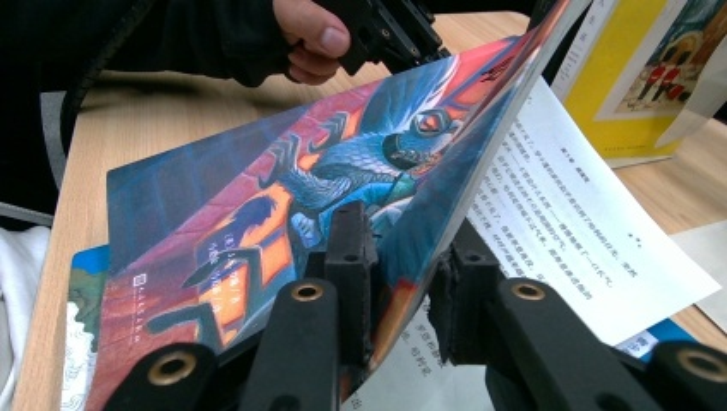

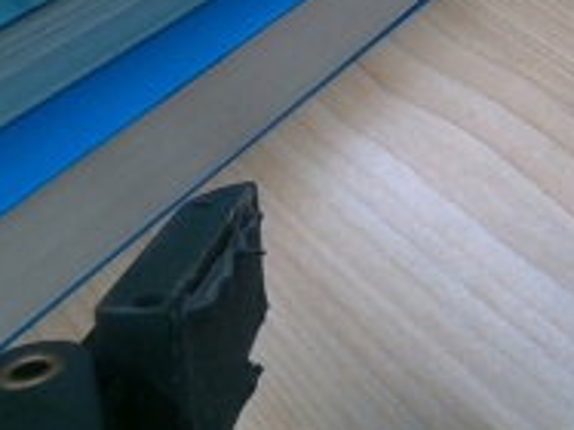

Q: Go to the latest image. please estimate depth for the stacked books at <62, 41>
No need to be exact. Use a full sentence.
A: The camera is separated from the stacked books at <62, 41> by 128 mm.
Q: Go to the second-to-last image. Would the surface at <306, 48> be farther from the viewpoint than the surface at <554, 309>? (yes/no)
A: yes
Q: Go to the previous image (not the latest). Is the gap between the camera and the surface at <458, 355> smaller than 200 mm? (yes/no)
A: yes
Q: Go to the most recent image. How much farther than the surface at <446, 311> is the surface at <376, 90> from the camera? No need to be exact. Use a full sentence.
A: Relative to the camera, the surface at <376, 90> is deeper than the surface at <446, 311> by 31 mm.
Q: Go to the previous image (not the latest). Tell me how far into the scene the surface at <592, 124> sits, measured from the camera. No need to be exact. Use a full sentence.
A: The surface at <592, 124> appears at a camera distance of 287 mm.
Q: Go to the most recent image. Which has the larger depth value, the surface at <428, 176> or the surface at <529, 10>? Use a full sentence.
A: Of the surface at <428, 176> and the surface at <529, 10>, the one farther from the camera is the surface at <529, 10>.
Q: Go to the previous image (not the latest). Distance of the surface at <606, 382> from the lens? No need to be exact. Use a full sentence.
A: The surface at <606, 382> lies at roughly 49 mm from the camera.
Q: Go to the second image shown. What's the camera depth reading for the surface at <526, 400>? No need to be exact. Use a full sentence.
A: From the lens, the surface at <526, 400> is about 132 mm away.
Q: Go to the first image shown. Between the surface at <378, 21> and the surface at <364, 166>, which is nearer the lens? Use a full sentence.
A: Weighing the surface at <364, 166> against the surface at <378, 21> for camera distance, the nearer is the surface at <364, 166>.
